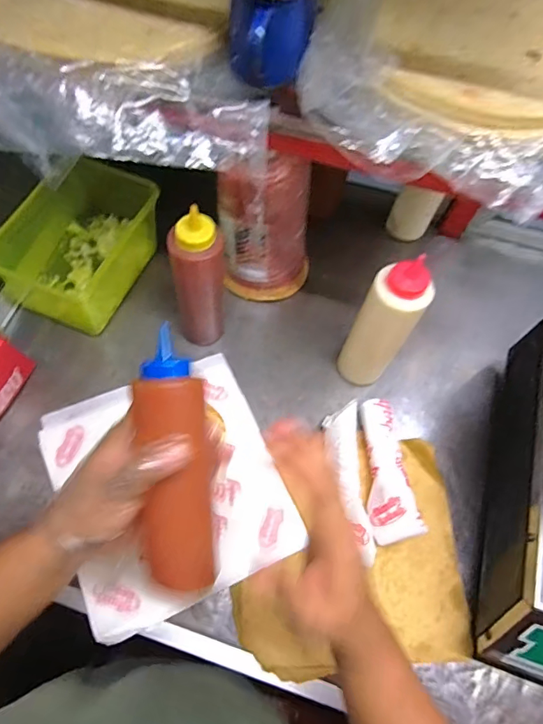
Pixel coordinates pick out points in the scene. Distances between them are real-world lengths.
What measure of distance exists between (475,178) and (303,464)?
0.854 feet

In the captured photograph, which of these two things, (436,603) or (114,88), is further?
(436,603)

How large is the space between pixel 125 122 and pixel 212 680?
52.6 cm

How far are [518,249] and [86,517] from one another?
748 millimetres

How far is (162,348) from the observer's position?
0.335 meters

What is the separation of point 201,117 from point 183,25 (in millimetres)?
87

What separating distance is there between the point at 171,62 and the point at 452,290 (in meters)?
0.500

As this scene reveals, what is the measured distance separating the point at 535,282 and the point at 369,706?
0.660m

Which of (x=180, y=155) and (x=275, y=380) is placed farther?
(x=275, y=380)

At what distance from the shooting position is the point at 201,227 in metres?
0.461

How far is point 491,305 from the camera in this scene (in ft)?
2.345

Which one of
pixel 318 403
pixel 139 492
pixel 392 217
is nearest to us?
pixel 139 492

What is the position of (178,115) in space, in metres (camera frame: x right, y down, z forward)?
(-0.081, -0.205, 0.389)

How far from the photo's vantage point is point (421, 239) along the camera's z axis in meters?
0.751

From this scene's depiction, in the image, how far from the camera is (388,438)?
1.788ft

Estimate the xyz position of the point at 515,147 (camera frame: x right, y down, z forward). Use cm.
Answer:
(18.3, -16.0, 37.1)

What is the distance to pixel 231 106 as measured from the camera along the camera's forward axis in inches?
15.37

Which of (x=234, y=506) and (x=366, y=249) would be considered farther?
(x=366, y=249)

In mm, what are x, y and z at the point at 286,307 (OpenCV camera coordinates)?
(19, -76, 662)

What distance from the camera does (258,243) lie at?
1.907 feet

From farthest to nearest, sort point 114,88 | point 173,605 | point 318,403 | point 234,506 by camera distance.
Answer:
point 318,403 > point 234,506 > point 173,605 > point 114,88

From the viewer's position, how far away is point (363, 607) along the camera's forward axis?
30.1 centimetres

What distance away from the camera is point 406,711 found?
299 mm
